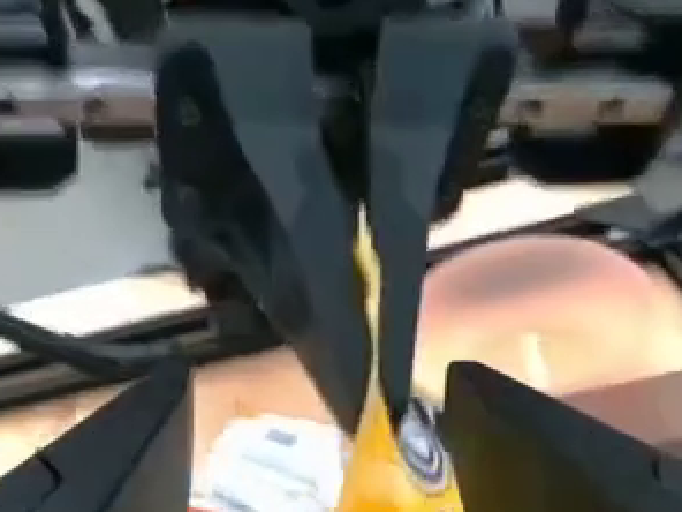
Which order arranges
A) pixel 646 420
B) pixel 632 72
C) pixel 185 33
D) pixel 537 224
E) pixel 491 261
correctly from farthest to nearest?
pixel 537 224
pixel 491 261
pixel 646 420
pixel 632 72
pixel 185 33

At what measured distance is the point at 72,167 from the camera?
0.182 meters

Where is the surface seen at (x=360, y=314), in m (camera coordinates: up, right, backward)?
(-0.010, 0.003, -0.130)

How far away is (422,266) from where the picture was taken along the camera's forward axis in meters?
0.134

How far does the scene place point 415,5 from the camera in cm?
17.1

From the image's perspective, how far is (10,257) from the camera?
2.757 metres

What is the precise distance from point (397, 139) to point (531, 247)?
493mm

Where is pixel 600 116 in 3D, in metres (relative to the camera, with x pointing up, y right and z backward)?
(0.035, 0.065, -0.200)

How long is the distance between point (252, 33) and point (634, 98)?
0.327ft

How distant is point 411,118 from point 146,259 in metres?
2.463

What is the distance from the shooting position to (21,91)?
0.158 meters

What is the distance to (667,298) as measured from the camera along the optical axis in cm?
62.0

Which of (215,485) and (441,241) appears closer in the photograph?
(215,485)

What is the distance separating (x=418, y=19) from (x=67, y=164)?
0.091m

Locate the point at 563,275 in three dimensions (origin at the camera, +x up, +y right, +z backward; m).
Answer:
(-0.016, 0.171, -0.609)

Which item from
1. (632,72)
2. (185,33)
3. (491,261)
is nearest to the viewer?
(185,33)

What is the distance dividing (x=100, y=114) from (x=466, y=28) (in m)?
0.083

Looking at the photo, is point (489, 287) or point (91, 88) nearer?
point (91, 88)

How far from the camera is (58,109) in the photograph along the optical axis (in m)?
0.165

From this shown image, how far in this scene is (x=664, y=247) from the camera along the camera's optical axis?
0.650 meters

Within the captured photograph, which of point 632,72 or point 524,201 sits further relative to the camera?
point 524,201

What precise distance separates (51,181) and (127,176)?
10.110 ft

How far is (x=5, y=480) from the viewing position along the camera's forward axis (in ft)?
0.213
